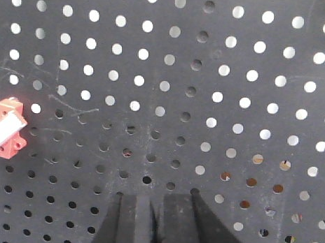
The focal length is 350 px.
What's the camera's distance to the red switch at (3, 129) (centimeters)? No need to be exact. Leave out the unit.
22
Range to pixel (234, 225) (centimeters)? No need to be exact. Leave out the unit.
23
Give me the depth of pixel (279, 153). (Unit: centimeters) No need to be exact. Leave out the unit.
21
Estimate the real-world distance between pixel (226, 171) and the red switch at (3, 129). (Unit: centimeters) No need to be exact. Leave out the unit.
15
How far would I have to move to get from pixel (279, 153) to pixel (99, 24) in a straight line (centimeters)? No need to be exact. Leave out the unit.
13
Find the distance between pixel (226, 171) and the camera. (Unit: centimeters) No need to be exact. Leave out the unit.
22
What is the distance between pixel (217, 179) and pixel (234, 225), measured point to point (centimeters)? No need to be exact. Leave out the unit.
3
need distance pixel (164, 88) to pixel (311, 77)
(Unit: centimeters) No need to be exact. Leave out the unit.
8
